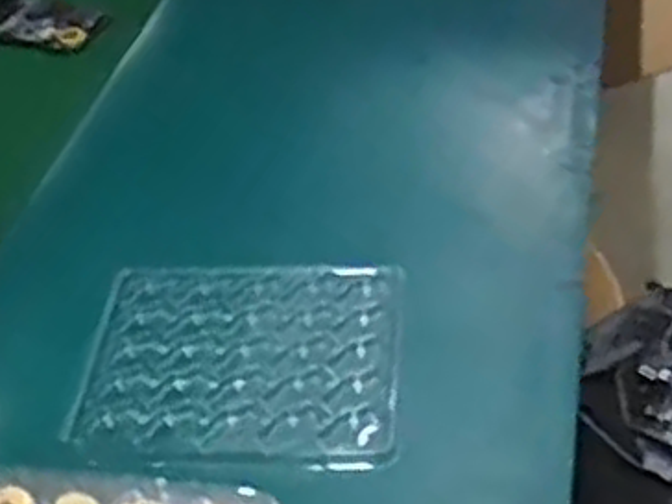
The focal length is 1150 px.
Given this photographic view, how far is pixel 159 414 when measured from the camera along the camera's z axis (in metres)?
0.604

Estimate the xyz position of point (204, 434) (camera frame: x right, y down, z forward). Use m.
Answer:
(-0.067, 0.092, 0.589)

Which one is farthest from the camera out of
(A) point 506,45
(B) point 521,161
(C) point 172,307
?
(A) point 506,45

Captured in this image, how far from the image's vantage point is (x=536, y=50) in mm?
878

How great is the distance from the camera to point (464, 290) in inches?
26.68

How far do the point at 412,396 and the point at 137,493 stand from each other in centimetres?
15.8

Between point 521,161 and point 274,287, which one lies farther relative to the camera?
point 521,161

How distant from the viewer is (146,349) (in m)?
0.639

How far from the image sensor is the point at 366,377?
0.612 meters

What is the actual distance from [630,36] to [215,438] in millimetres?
1495

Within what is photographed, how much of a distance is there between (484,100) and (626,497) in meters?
0.354

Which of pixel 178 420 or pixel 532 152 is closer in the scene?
pixel 178 420

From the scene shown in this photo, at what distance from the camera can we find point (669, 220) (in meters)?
1.866

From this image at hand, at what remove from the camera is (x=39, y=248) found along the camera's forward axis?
0.731m

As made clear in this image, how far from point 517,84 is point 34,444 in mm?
448

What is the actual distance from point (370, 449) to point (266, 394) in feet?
0.219

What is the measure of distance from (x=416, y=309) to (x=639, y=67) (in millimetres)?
1403

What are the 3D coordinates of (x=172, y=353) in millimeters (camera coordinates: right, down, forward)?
(-89, 55, 636)

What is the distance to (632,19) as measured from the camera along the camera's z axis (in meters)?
1.887

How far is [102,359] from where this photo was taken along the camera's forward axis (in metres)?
0.636

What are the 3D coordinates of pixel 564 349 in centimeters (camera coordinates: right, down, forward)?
(12.5, 5.4, 62.4)

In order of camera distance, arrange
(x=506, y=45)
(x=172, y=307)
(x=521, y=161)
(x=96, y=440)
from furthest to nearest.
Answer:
(x=506, y=45) > (x=521, y=161) > (x=172, y=307) > (x=96, y=440)

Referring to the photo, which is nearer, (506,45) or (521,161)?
(521,161)
